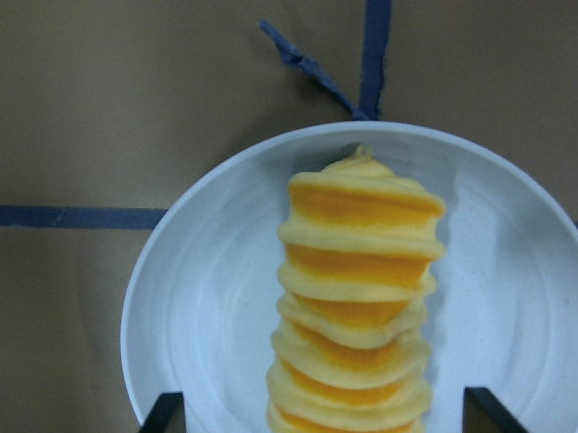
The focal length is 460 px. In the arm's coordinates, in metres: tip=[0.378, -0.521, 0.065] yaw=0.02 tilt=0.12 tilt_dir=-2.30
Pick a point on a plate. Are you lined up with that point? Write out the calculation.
Plate: at (511, 328)
Going straight down, the gripper lands at: (321, 375)
Error right in the image: about 0.091 m
Error up in the image: about -0.002 m
Image right, in the arm's axes = (cos(yaw), sin(yaw)) = (cos(0.02), sin(0.02)) = (1.000, 0.020)
Image up, in the arm's axes = (-sin(yaw), cos(yaw)) = (-0.020, 1.000)
Move = error right * image right + error up * image up = 0.091 * (1.000, 0.020) + (-0.002) * (-0.020, 1.000) = (0.091, 0.000) m
Target = tip + move = (0.378, -0.521) + (0.091, 0.000) = (0.469, -0.521) m
Distance to move = sqrt(0.091^2 + 0.000^2) = 0.091 m
Lined up (within 0.02 m)? 0.091 >= 0.02, so no
